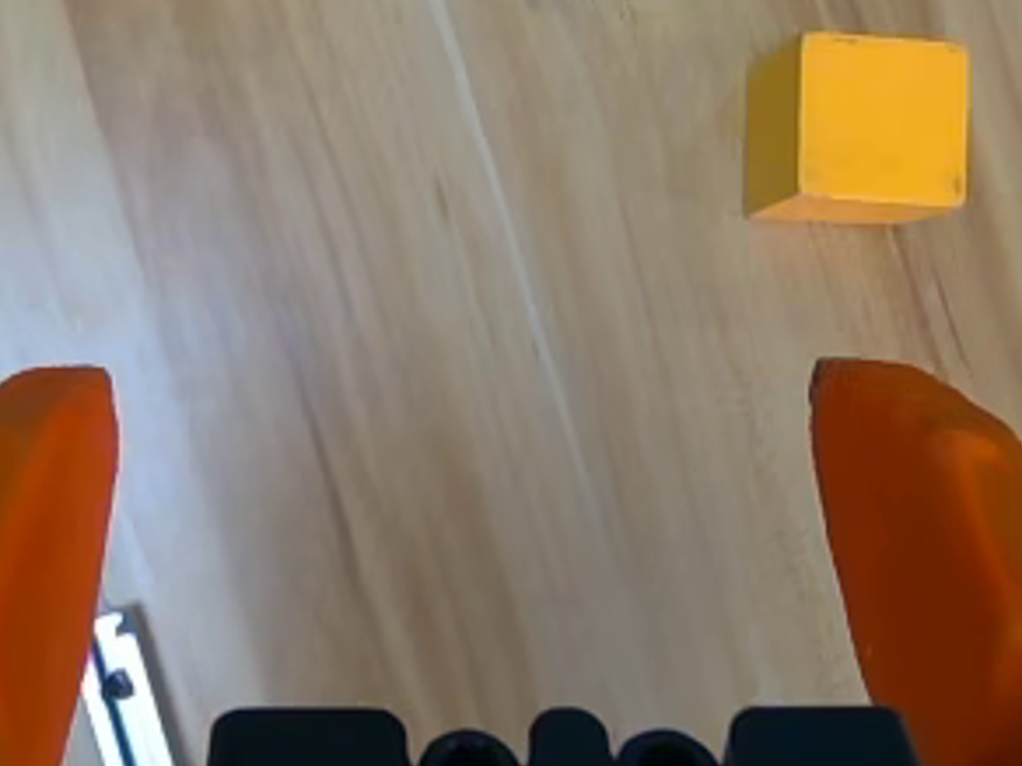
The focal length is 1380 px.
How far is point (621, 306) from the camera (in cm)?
34.6
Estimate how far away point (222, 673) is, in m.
0.33
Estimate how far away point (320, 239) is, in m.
0.34
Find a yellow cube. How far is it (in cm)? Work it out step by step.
Location: (852, 113)
Edges: (751, 124), (967, 133)
Apparent size = √((967 − 751)² + (133 − 124)²) = 216 px
Physical size ≈ 5.0 cm
Distance = focal length × physical size ÷ apparent size = 1380 × 5.0 ÷ 216 = 31.9 cm
